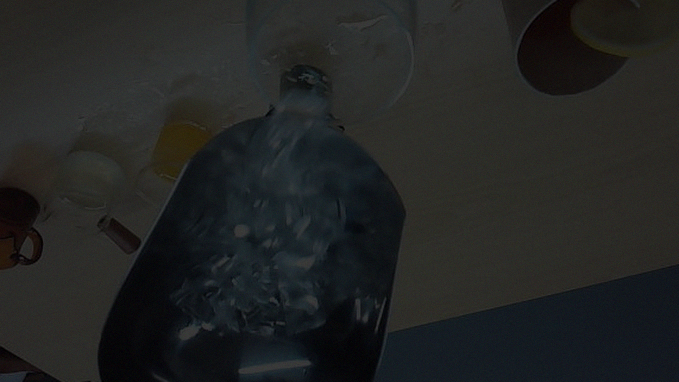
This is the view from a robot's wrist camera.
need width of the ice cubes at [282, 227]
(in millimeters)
84
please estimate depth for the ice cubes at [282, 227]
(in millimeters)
225
